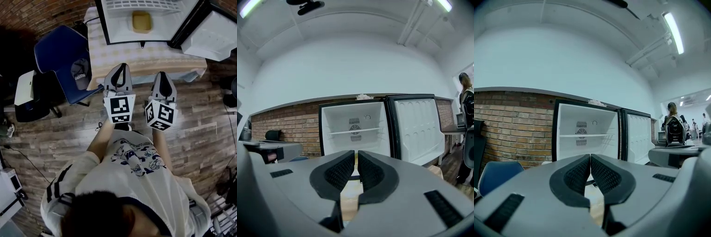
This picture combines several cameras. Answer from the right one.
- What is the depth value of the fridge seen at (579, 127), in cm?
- 57.4 cm, roughly.
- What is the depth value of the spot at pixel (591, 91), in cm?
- 81.0 cm, roughly.
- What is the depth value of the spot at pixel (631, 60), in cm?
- 144.0 cm, roughly.
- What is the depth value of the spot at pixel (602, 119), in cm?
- 62.3 cm, roughly.
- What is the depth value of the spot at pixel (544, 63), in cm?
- 55.5 cm, roughly.
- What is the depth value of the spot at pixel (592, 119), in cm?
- 63.8 cm, roughly.
